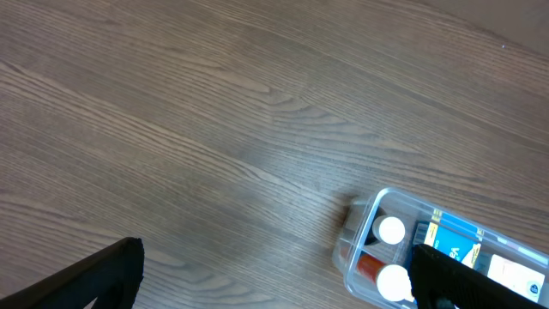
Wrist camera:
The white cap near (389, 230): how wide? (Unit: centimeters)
3.4 centimeters.
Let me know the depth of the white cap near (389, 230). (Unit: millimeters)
304 millimeters.
